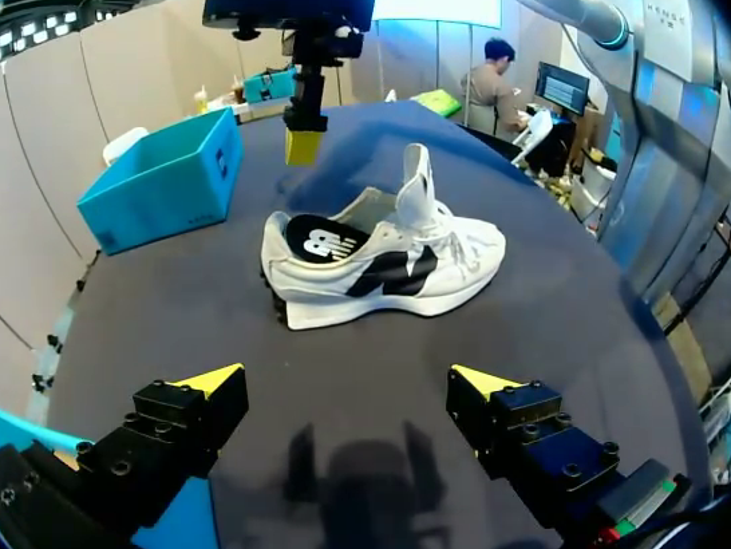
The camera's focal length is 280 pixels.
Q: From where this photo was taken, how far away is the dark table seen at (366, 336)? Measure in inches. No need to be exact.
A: Its depth is about 12 inches.
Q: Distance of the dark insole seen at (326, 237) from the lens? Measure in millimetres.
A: About 282 millimetres from the camera.
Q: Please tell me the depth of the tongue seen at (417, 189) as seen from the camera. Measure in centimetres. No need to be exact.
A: Looks like 22 centimetres.
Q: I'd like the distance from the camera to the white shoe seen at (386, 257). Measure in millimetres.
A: The white shoe seen at (386, 257) sits about 264 millimetres away.
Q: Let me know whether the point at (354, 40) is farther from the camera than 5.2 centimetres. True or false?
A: True.
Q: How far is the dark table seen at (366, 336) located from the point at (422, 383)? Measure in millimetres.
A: Around 79 millimetres, point to point.
